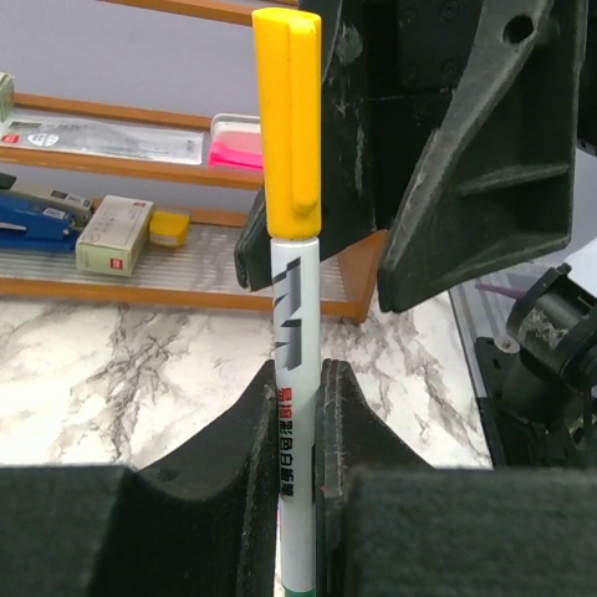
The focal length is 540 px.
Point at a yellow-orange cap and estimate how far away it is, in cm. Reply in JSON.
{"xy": [285, 25], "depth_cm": 9.0}
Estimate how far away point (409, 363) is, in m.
0.564
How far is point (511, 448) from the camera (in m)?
0.487
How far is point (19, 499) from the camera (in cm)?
3.2
